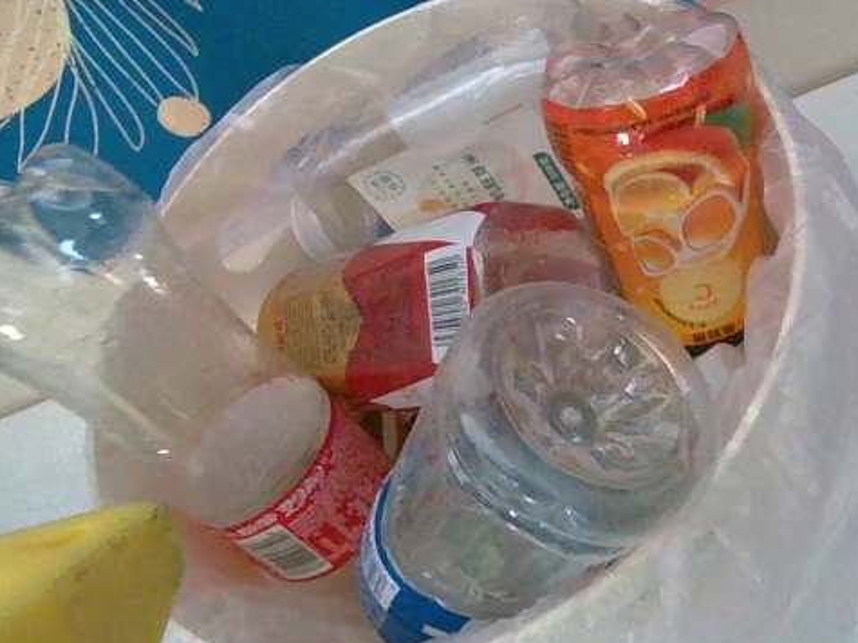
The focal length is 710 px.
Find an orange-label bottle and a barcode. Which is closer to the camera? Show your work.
Orange-label bottle: pixel (652, 107), depth ≈ 20.1 cm
Barcode: pixel (275, 546), depth ≈ 22.7 cm
Comparison: 20.1 < 22.7
Answer: orange-label bottle
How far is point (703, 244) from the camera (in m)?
0.226
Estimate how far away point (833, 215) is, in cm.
18.8
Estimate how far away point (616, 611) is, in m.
0.159
